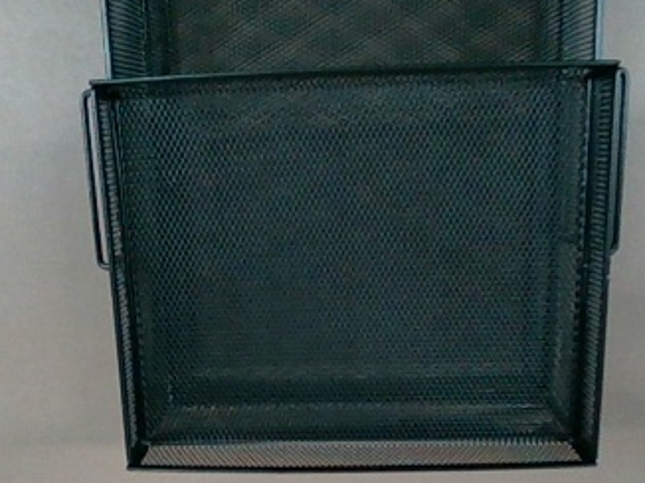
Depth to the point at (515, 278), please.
The point at (515, 278) appears at a camera distance of 52.0 cm.
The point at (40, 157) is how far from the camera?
The distance between the lens and the point at (40, 157) is 52.8 cm.
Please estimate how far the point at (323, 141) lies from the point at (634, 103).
The 3D distance between the point at (323, 141) and the point at (634, 103) comes to 20.3 cm.
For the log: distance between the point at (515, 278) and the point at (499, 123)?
Straight-line distance, the point at (515, 278) to the point at (499, 123): 10.3 cm.
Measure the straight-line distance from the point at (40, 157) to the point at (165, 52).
The point at (40, 157) and the point at (165, 52) sit about 11.4 cm from each other.
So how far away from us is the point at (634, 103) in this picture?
From the lens, the point at (634, 103) is about 51.2 cm away.
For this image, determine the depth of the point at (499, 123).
The range from the camera to the point at (499, 123) is 49.5 cm.
